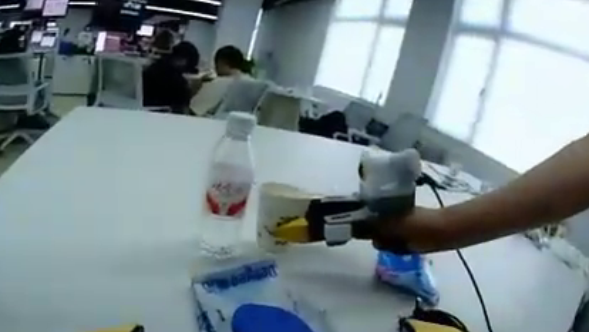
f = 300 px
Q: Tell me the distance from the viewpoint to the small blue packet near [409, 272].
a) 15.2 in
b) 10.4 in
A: a) 15.2 in
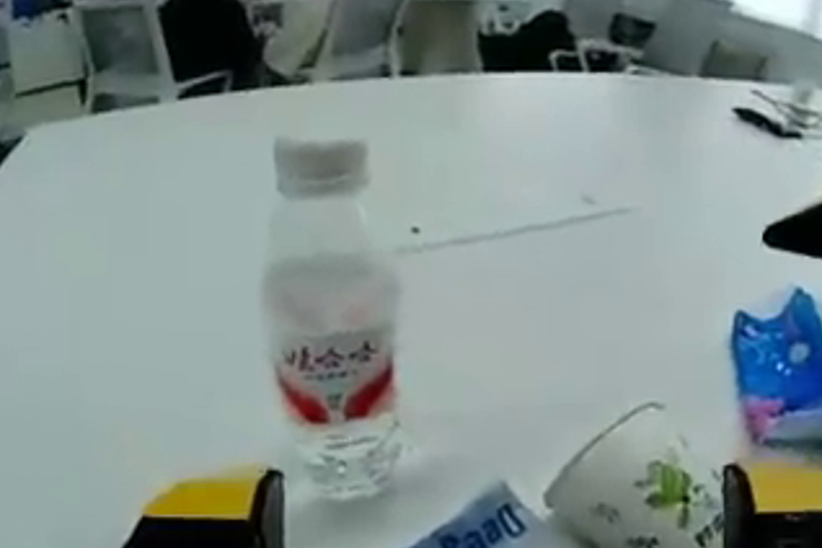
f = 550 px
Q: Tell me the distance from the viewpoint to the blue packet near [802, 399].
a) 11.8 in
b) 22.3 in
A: a) 11.8 in
